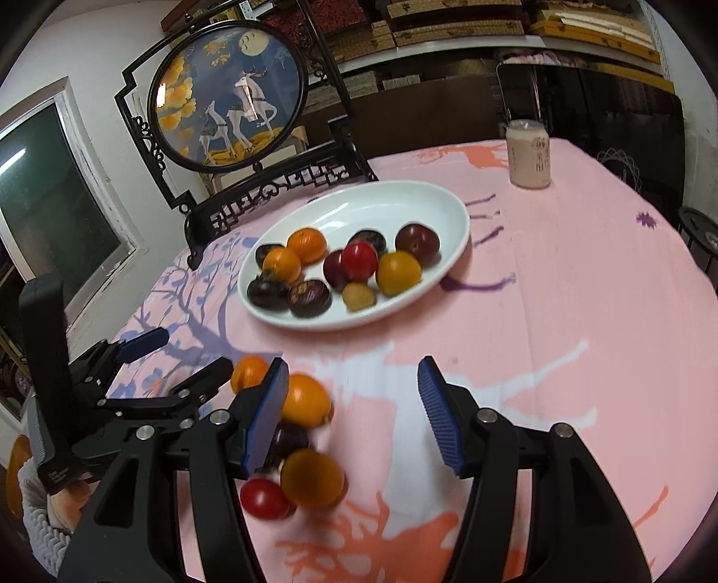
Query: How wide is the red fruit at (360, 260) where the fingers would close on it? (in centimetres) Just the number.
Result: 3.0
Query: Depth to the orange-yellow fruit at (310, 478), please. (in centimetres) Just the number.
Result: 12.0
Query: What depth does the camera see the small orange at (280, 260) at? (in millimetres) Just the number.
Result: 270
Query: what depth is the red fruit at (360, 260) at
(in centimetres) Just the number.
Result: 21.3
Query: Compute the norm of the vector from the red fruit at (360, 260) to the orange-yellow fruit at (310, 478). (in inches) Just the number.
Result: 6.2
